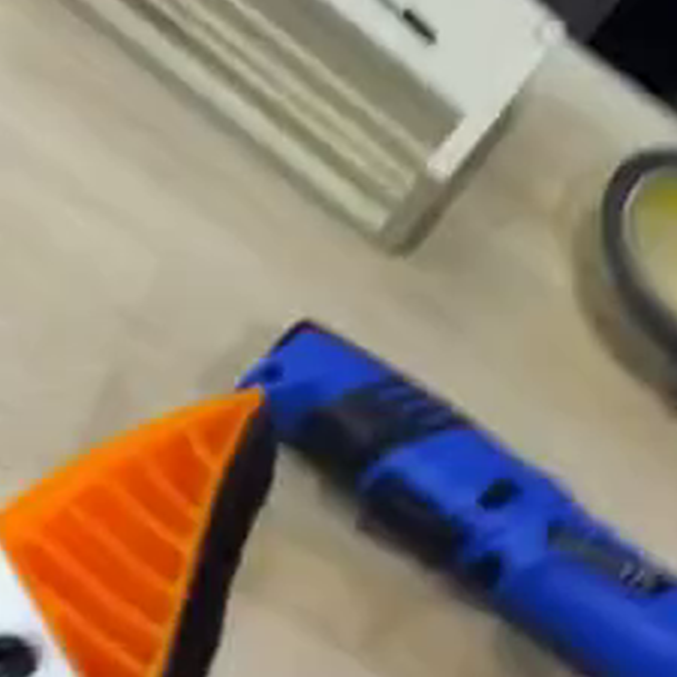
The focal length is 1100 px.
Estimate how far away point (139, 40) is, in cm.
40.7
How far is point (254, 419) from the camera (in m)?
0.19
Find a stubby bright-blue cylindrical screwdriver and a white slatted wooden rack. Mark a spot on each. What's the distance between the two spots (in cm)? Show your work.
Stubby bright-blue cylindrical screwdriver: at (506, 534), depth ≈ 35.5 cm
White slatted wooden rack: at (266, 4), depth ≈ 40.2 cm
Offset in the image plane ≈ 20.6 cm
Depth offset = 40.2 − 35.5 = 4.7 cm
Straight-line distance = √(offset in the image plane² + depth offset²) = √(20.6² + 4.7²) = 21.1 cm
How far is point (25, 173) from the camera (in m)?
0.38
